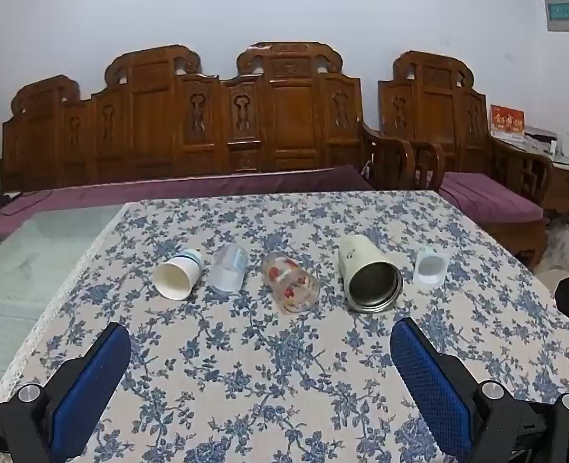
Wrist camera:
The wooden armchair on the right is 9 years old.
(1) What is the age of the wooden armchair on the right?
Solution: The wooden armchair on the right is 9 years old.
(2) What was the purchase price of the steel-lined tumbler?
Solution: The photo cannot show its price.
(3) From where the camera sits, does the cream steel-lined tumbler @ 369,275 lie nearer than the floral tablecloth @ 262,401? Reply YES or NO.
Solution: NO
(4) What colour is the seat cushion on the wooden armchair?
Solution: Dark purple or maroon.
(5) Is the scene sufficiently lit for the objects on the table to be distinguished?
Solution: Yes, the scene is lit well enough for the objects on the table to be distinguished.
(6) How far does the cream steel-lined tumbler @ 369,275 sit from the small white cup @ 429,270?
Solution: about 14.5 cm
